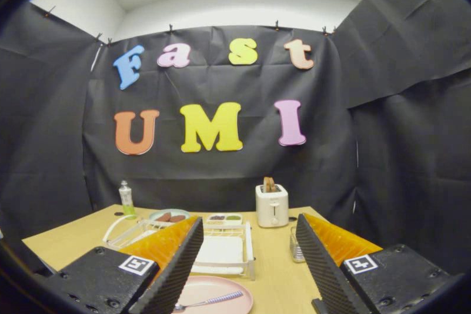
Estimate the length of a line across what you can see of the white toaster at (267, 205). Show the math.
Physical size: about 12.2 cm
Edges: (255, 206), (287, 205)
Size in the image = sqrt((287 - 255)^2 + (206 - 205)^2) = 32 px
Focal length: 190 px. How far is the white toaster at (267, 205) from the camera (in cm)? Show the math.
Distance = focal length * physical size / size in the image = 190 * 12.2 / 32 = 72.4 cm
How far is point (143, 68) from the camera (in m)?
1.02
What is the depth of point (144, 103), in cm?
101.2
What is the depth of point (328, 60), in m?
1.11
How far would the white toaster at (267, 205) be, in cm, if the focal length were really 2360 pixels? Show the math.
Distance = focal length * physical size / size in the image = 2360 * 12.2 / 32 = 899.8 cm
